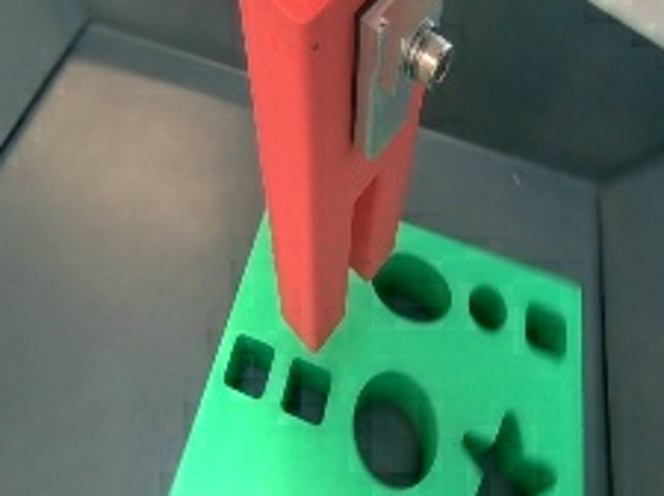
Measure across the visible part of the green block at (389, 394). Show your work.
Real size ≈ 23.9 cm
Edges: (205, 394), (579, 394)
Size in pixels = 579 - 205 = 374 px
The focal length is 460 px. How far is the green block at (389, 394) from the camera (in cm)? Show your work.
Distance = focal length × real size / size in pixels = 460 × 23.9 / 374 = 29.4 cm
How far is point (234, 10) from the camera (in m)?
0.441
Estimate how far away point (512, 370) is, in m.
0.298
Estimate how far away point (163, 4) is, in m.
0.459
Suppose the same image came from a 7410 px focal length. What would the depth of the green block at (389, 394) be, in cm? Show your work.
Distance = focal length × real size / size in pixels = 7410 × 23.9 / 374 = 473.5 cm
